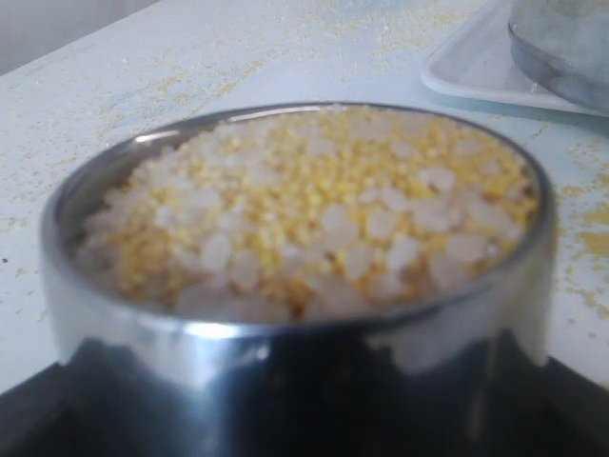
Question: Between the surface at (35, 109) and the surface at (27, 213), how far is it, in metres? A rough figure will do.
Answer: Around 0.14 m.

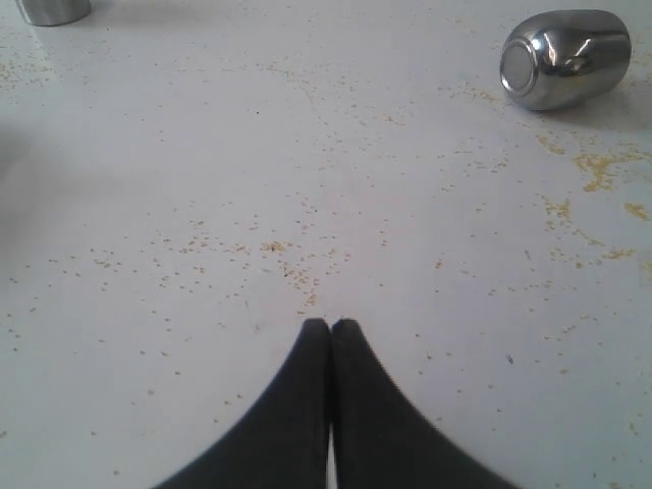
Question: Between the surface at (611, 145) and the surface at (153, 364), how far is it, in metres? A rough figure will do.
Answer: Around 0.36 m.

